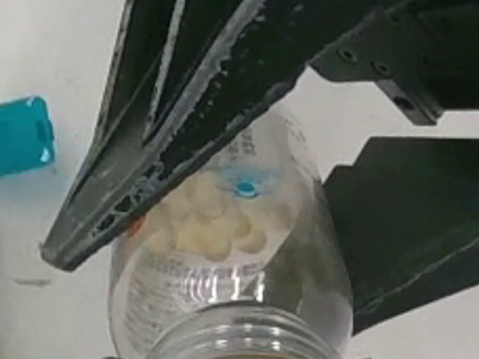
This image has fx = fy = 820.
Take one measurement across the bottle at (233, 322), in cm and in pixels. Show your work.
Physical size ≈ 5.0 cm
Opposite edges: (115, 341), (350, 305)
Size in pixels = √((350 − 115)² + (341 − 305)²) = 238 px
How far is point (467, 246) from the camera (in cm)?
17.5
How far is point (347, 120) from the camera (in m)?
0.460
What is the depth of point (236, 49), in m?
0.144
